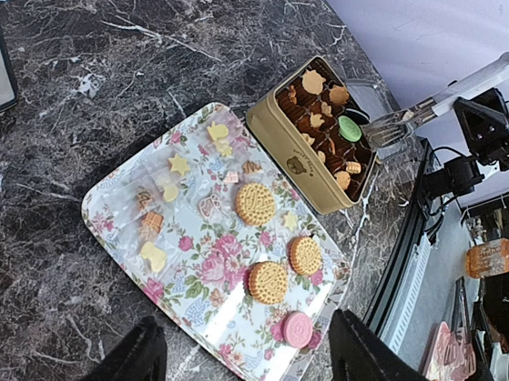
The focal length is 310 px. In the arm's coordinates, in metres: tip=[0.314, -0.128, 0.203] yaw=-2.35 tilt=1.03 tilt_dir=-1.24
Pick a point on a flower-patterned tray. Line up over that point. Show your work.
Flower-patterned tray: at (199, 289)
Going straight down, the gripper lands at: (117, 309)
Offset right in the image ≈ 0.078 m
Offset up in the image ≈ 0.025 m
Image right, in the arm's axes = (cos(yaw), sin(yaw)) = (cos(-2.35), sin(-2.35)) = (-0.703, -0.711)
Image up, in the arm's axes = (-sin(yaw), cos(yaw)) = (0.711, -0.703)
Move = offset right × image right + offset up × image up = 0.078 × (-0.703, -0.711) + 0.025 × (0.711, -0.703) = (-0.037, -0.073) m
Goal = tip + move = (0.314, -0.128) + (-0.037, -0.073) = (0.277, -0.201) m
Distance to move = √((-0.037)² + (-0.073)²) = 0.082 m
Lined up already (within 0.02 m)? 0.082 ≥ 0.02, so no
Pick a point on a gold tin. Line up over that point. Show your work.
Gold tin: at (277, 133)
Going straight down, the gripper lands at: (117, 309)
Offset right in the image ≈ 0.159 m
Offset up in the image ≈ 0.209 m
Image right, in the arm's axes = (cos(yaw), sin(yaw)) = (cos(-2.35), sin(-2.35)) = (-0.703, -0.711)
Image up, in the arm's axes = (-sin(yaw), cos(yaw)) = (0.711, -0.703)
Move = offset right × image right + offset up × image up = 0.159 × (-0.703, -0.711) + 0.209 × (0.711, -0.703) = (0.037, -0.260) m
Goal = tip + move = (0.314, -0.128) + (0.037, -0.260) = (0.351, -0.388) m
Distance to move = √(0.037² + (-0.260)²) = 0.263 m
Lined up already (within 0.02 m)? 0.263 ≥ 0.02, so no
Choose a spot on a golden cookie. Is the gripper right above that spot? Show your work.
Golden cookie: at (269, 276)
Going straight down, the gripper lands at: (117, 309)
Offset right in the image ≈ 0.154 m
Offset up in the image ≈ 0.040 m
Image right, in the arm's axes = (cos(yaw), sin(yaw)) = (cos(-2.35), sin(-2.35)) = (-0.703, -0.711)
Image up, in the arm's axes = (-sin(yaw), cos(yaw)) = (0.711, -0.703)
Move = offset right × image right + offset up × image up = 0.154 × (-0.703, -0.711) + 0.040 × (0.711, -0.703) = (-0.080, -0.138) m
Goal = tip + move = (0.314, -0.128) + (-0.080, -0.138) = (0.234, -0.266) m
Distance to move = √((-0.080)² + (-0.138)²) = 0.160 m
Lined up (within 0.02 m)? 0.160 ≥ 0.02, so no
